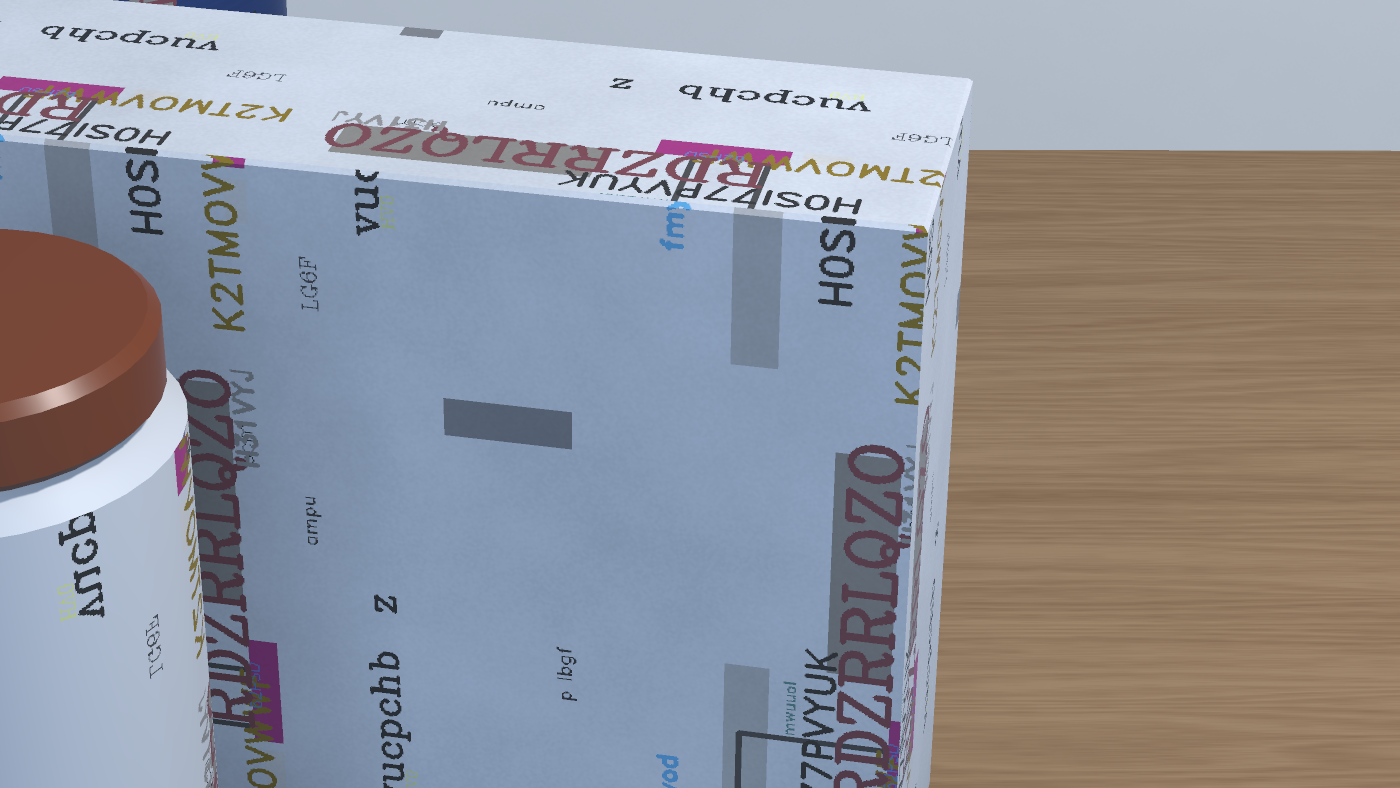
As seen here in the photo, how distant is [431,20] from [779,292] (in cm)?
52.7

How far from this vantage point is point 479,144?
1.679 feet

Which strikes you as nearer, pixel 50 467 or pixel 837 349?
pixel 50 467

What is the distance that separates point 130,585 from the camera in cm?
47.4

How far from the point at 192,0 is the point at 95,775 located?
21.4cm

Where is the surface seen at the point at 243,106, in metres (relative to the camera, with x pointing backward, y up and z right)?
(-0.524, 0.049, -0.078)

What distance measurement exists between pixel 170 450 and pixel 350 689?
3.62 inches

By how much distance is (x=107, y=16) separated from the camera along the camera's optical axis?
1.829 ft

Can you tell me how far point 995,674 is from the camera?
650mm

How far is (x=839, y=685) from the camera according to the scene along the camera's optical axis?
1.751 feet

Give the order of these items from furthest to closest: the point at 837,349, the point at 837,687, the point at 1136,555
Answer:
the point at 1136,555 > the point at 837,687 > the point at 837,349

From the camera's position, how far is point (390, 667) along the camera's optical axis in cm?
55.1

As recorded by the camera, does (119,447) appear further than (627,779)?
No

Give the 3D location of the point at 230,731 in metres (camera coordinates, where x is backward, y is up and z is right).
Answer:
(-0.566, -0.063, -0.087)

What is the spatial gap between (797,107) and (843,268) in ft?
0.146

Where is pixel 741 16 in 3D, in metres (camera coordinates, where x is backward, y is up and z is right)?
(-1.005, 0.124, 0.014)

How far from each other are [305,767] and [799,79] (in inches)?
6.18

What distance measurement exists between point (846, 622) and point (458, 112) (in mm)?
110

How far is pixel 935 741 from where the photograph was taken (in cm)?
62.9

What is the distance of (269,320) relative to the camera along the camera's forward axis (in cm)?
52.0

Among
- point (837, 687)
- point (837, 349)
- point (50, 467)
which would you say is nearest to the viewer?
point (50, 467)

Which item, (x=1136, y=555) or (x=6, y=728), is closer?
(x=6, y=728)

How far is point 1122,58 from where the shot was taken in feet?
3.332
